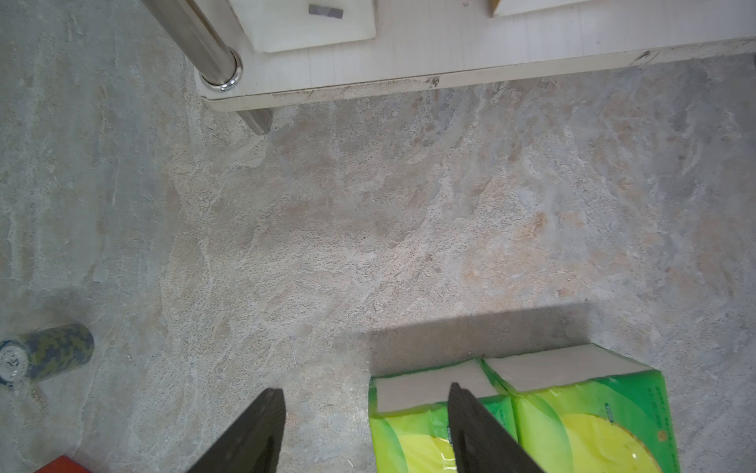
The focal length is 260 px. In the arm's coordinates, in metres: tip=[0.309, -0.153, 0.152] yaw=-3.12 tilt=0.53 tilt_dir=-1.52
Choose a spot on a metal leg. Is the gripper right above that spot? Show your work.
Metal leg: pixel (185, 20)
Spot straight below the gripper: (371, 319)
Offset right in the image ≈ -0.095 m
Offset up in the image ≈ 0.165 m
Image right, in the arm's axes = (cos(yaw), sin(yaw)) = (cos(-3.12), sin(-3.12)) = (-1.000, -0.022)
Image up, in the arm's axes = (-sin(yaw), cos(yaw)) = (0.022, -1.000)
Move = offset right × image right + offset up × image up = -0.095 × (-1.000, -0.022) + 0.165 × (0.022, -1.000) = (0.099, -0.163) m
Goal = tip + move = (0.309, -0.153) + (0.099, -0.163) = (0.408, -0.316) m
Length of the move = √(0.099² + (-0.163)²) = 0.191 m
Lined up (within 0.02 m)? 0.191 ≥ 0.02, so no
